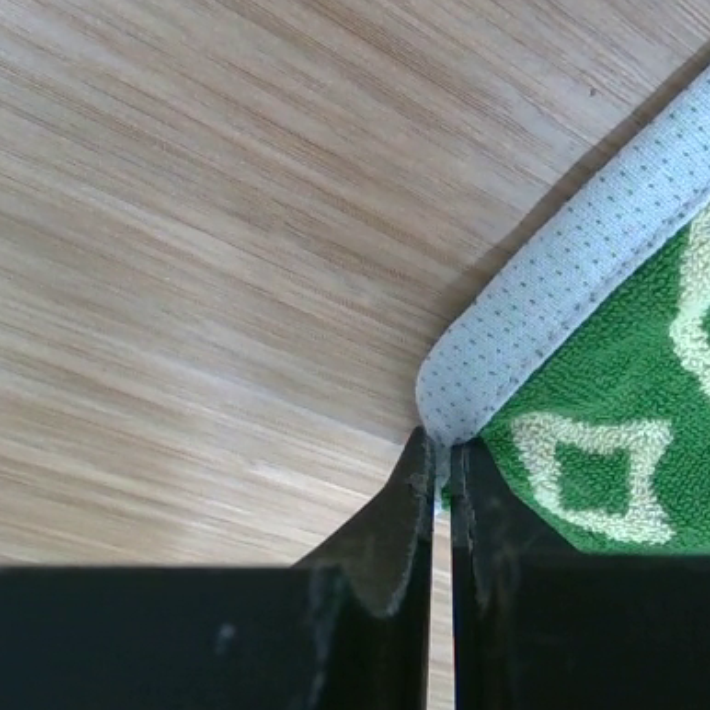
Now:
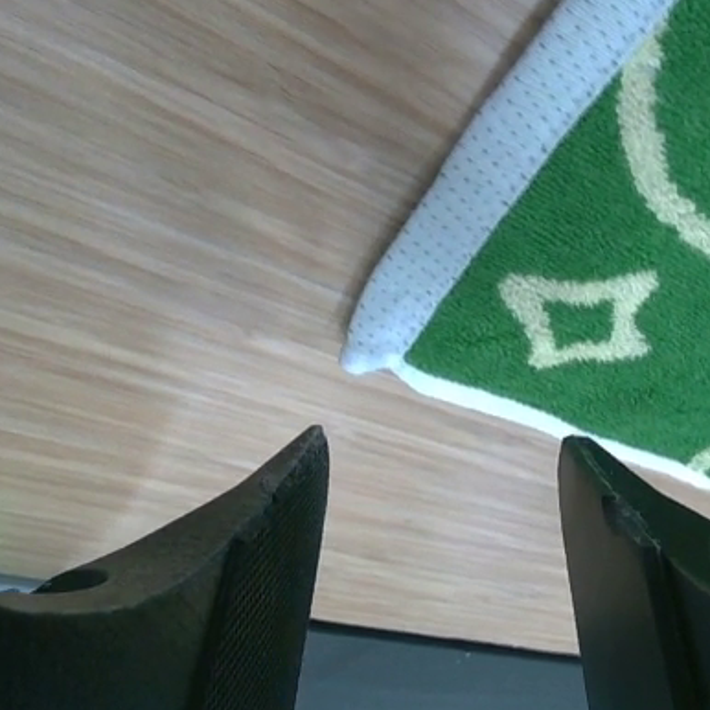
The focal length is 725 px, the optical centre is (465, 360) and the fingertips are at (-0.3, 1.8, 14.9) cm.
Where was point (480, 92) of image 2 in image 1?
[515, 231]
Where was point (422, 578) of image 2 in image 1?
out of view
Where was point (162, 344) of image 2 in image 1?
[163, 472]
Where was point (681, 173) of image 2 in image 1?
out of view
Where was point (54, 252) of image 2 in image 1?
[48, 381]
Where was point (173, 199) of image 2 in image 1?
[172, 330]
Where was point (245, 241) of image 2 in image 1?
[248, 373]
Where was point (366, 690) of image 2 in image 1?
out of view
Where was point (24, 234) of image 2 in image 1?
[18, 363]
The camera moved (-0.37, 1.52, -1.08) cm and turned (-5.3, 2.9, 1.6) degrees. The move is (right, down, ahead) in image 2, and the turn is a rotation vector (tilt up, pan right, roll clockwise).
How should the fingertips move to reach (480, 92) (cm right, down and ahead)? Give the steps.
Same point in image 1: (515, 231)
Lens distortion: small
Without the rotation = (515, 231) rotated by (5.3, -2.9, -1.6) degrees = (474, 160)
Parallax in y = 160 - 92 = 68 px
Pixels from centre = 160 - 360 = -200 px
Depth = (focal length · move down - pixels from centre · move ahead) / parallax = (725 · 1.52 - (-200) · (-1.08)) / 68 = (1102 - 216) / 68 = 886 / 68 = 13.0 cm
Right of the camera = (x - centre x) · depth / focal length = (480 - 465) · 13.0 / 725 = 0.3 cm
Down from the camera = (y - centre y) · depth / focal length = (92 - 360) · 13.0 / 725 = -4.8 cm
Offset = (right, down, depth) - fingertips = (0.3, -4.8, 13.0) - (-0.3, 1.8, 14.9) = (0.6, -6.6, -1.9) cm
Is that point where the fingertips would close? no
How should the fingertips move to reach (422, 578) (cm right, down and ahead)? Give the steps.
Same point in image 1: out of view, so can't triangulate
Depth by eye ≈ 25.4 cm
Right of the camera = (x - centre x) · depth / focal length = (422 - 465) · 25.4 / 725 = -1.5 cm
Down from the camera = (y - centre y) · depth / focal length = (578 - 360) · 25.4 / 725 = 7.6 cm
Offset = (right, down, depth) - fingertips = (-1.5, 7.6, 25.4) - (-0.3, 1.8, 14.9) = (-1.2, 5.8, 10.5) cm
Is that point where the fingertips would close? no
